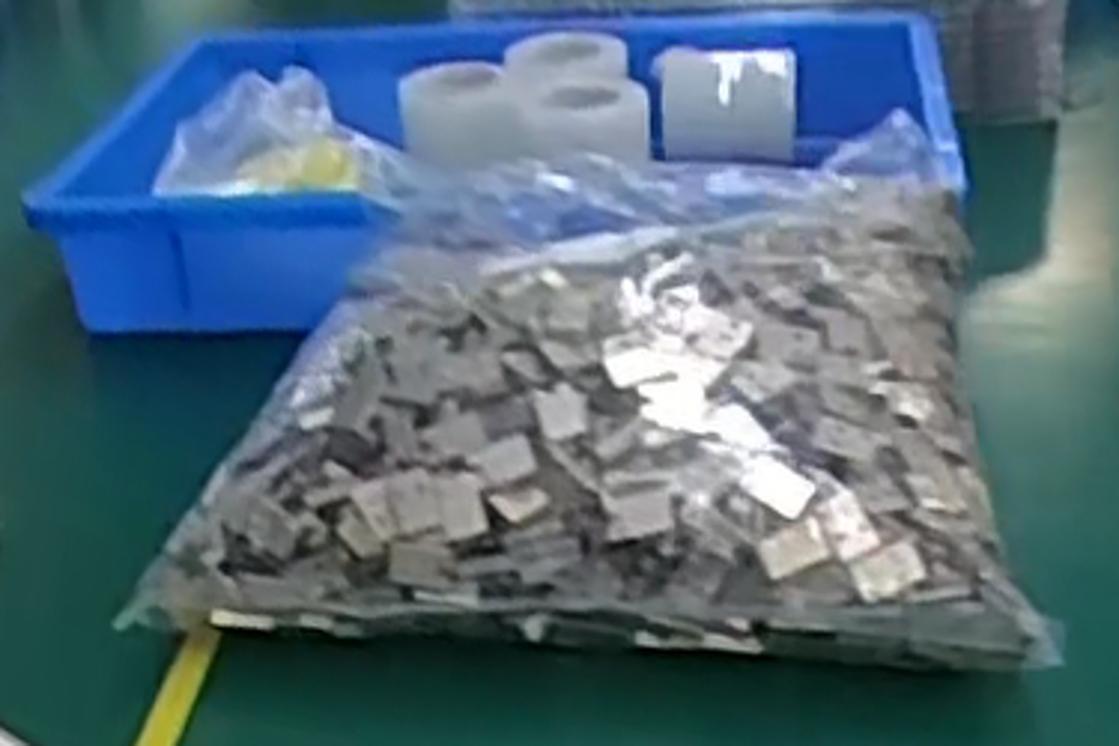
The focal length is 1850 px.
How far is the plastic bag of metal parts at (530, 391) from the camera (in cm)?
60.3
